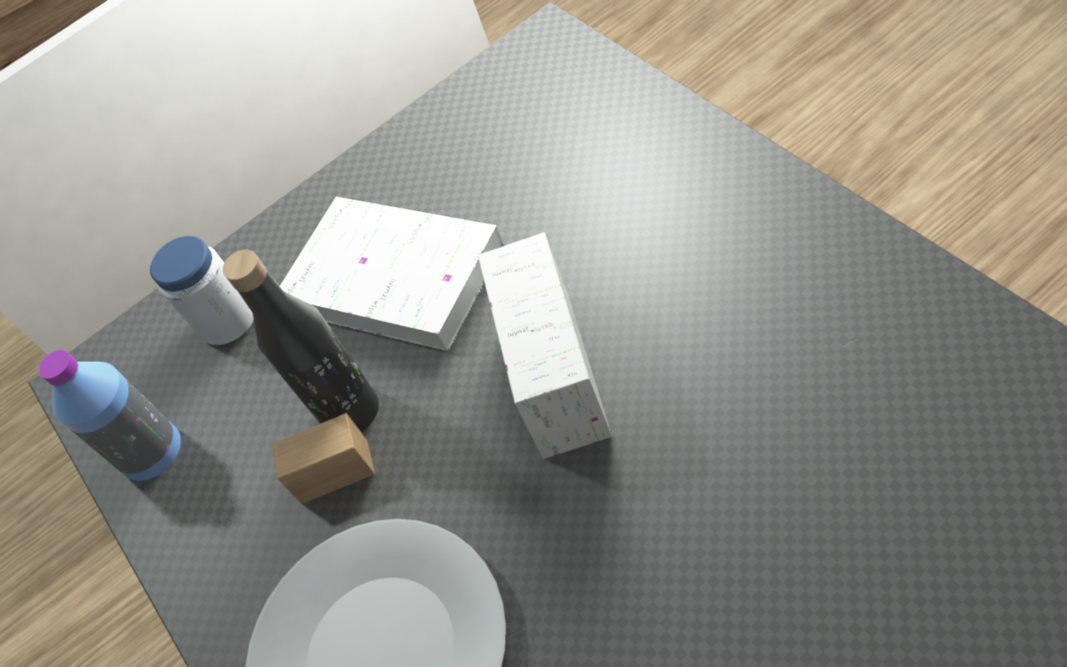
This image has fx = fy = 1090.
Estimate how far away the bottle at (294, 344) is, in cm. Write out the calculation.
Real span ≈ 5.7 cm
Edge pixels: (271, 362), (325, 321)
Span in the image = √((325 - 271)² + (362 - 321)²) = 68 px
Depth = focal length · real span / span in the image = 1090 · 5.7 / 68 = 91.4 cm
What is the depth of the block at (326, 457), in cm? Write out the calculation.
Real span ≈ 8.5 cm
Edge pixels: (278, 477), (367, 441)
Span in the image = √((367 - 278)² + (477 - 441)²) = 96 px
Depth = focal length · real span / span in the image = 1090 · 8.5 / 96 = 96.5 cm
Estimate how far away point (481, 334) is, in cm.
106.9
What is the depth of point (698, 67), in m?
2.16
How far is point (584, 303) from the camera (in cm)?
105.9
